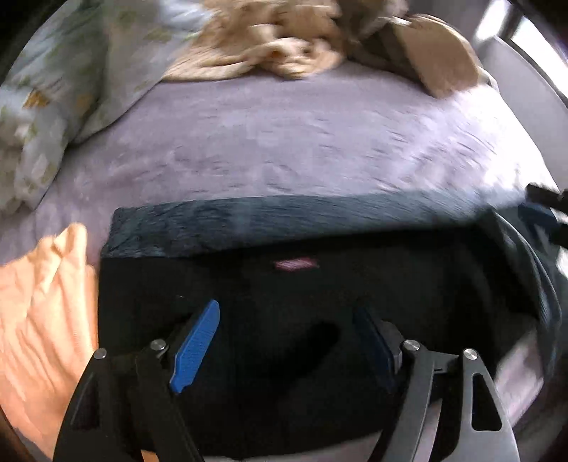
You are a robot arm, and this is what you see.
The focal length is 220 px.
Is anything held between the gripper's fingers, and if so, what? Nothing, the fingers are open
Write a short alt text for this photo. A two-fingered gripper hovers over a dark piece of fabric lying on a pale purple cover, with other cloths around it.
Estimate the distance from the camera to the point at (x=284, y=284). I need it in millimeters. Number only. 143
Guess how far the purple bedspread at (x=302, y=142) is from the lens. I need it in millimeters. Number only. 205
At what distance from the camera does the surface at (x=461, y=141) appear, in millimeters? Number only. 231
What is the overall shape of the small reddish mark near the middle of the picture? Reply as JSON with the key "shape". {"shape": "elongated oval"}
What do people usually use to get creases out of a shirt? An iron
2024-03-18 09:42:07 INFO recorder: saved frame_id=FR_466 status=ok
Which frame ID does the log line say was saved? The saved frame ID is FR_466.
